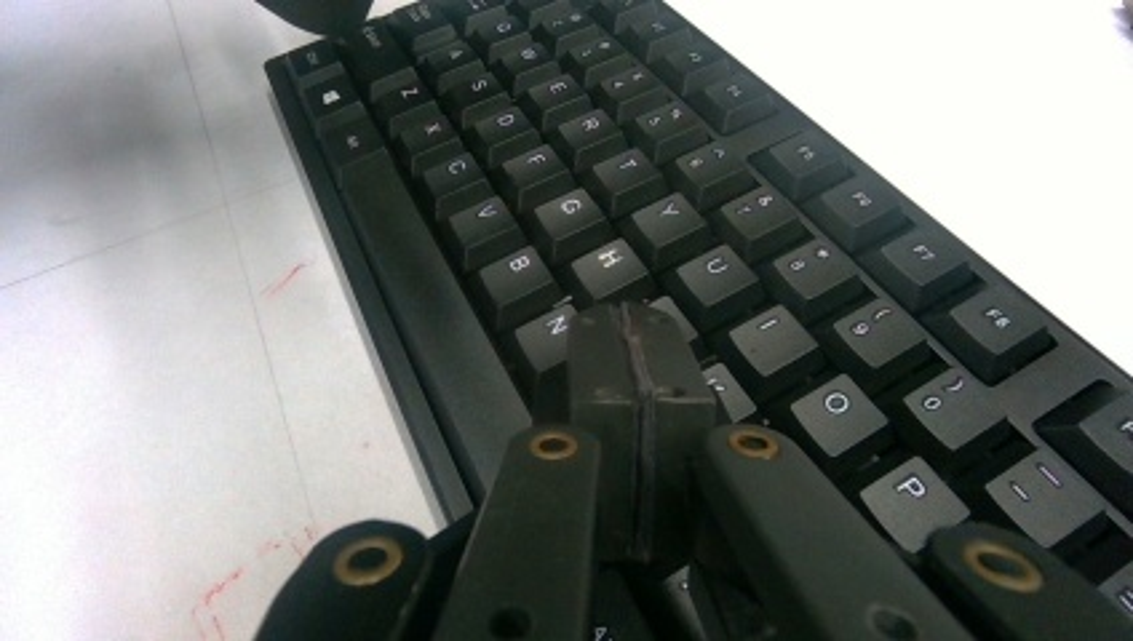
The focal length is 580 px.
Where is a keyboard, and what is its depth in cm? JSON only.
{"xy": [559, 166], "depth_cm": 15.0}
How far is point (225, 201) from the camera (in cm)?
18.0
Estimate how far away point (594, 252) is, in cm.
13.3
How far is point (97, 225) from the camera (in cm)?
17.7
